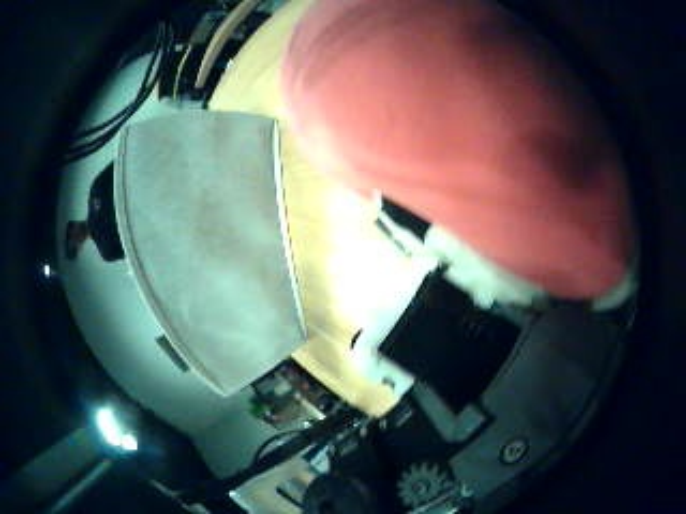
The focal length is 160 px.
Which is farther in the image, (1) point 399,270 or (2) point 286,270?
(2) point 286,270

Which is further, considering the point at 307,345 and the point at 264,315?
the point at 307,345

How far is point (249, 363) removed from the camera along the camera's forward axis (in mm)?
162

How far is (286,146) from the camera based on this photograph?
135 mm

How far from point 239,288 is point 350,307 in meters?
0.114

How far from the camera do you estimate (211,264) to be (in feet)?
0.382

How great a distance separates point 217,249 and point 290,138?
123 mm

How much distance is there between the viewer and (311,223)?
0.147 m

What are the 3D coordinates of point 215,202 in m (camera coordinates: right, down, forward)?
(-0.108, -0.043, 0.109)

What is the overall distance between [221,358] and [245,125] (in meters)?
0.244

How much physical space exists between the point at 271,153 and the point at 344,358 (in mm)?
268

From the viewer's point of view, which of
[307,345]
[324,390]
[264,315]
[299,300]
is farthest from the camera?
[324,390]

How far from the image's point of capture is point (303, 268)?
0.596 ft

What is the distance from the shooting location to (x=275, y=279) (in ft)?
0.578

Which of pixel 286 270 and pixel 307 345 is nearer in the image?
pixel 286 270

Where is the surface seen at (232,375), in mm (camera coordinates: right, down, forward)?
(-140, 155, 142)

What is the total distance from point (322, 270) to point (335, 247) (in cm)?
3.5

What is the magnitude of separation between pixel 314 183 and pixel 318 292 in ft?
0.379

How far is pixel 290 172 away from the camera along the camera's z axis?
0.470ft

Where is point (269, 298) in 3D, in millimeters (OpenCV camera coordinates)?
(-87, 54, 174)

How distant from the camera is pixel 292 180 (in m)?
0.145

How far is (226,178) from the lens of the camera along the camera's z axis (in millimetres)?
111

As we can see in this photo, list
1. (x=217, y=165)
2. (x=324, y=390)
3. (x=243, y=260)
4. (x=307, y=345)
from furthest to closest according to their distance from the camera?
(x=324, y=390) > (x=307, y=345) > (x=243, y=260) > (x=217, y=165)
